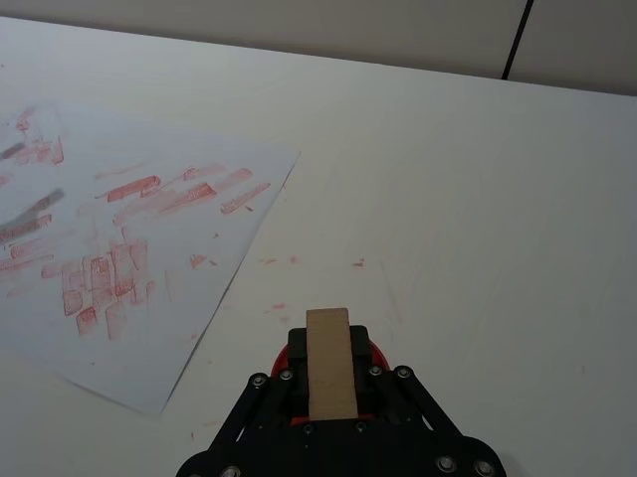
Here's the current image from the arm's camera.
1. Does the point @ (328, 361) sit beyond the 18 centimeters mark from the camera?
No.
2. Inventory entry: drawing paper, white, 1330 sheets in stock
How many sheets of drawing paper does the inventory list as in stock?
The inventory lists 1330 sheets in stock.
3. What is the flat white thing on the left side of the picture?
A sheet of paper
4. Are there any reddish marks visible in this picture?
Yes, there are reddish marks in the picture.
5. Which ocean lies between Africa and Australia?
The Indian Ocean lies between Africa and Australia.
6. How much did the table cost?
I can't tell the table's price from the photo.
